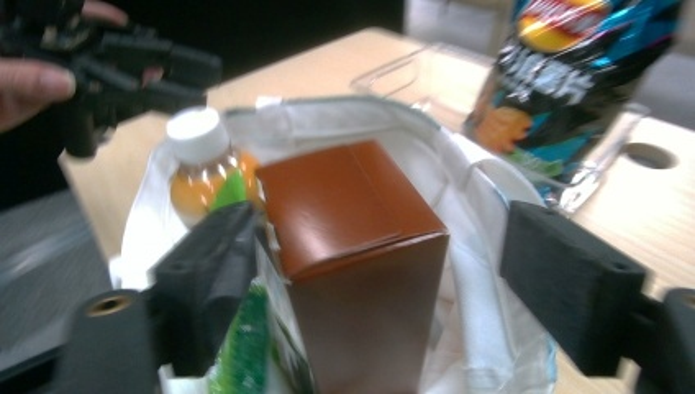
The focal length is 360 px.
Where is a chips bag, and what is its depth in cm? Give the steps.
Position in the image: (582, 46)
Endpoints: (506, 44), (629, 97)
Size in the image = √((629 - 506)² + (97 - 44)²) = 134 px
Physical size ≈ 10.7 cm
Distance from the camera = focal length × physical size / size in the image = 360 × 10.7 / 134 = 28.7 cm
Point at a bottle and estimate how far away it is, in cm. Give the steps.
Position in the image: (213, 179)
Endpoints: (177, 167), (257, 162)
Size in the image = √((257 - 177)² + (167 - 162)²) = 80 px
Physical size ≈ 4.7 cm
Distance from the camera = focal length × physical size / size in the image = 360 × 4.7 / 80 = 21.1 cm
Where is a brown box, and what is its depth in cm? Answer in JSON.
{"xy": [358, 233], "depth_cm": 12.0}
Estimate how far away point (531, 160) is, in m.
0.325
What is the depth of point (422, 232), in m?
0.120
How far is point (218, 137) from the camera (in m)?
0.196
